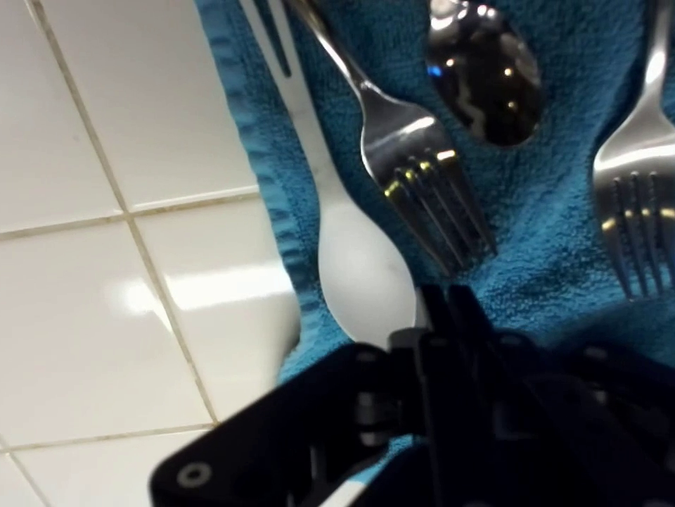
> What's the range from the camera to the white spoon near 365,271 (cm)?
18.9
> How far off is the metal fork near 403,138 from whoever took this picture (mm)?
169
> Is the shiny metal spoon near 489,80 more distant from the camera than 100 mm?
yes
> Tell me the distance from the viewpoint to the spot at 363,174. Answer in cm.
17.9
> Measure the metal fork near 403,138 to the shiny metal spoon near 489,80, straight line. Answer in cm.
3.2
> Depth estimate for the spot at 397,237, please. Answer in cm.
18.8
